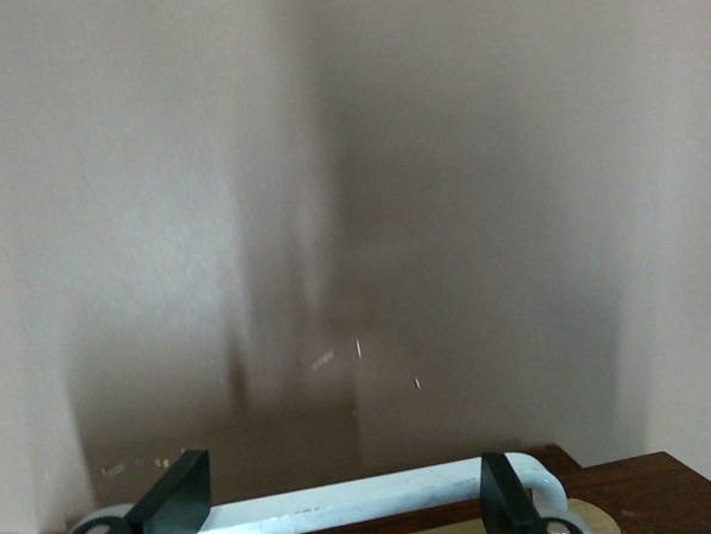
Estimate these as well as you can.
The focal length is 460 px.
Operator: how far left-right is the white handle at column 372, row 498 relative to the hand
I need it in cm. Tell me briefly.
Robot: Something like 0.9 cm right.
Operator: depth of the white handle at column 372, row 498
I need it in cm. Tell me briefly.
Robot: Around 15.2 cm.
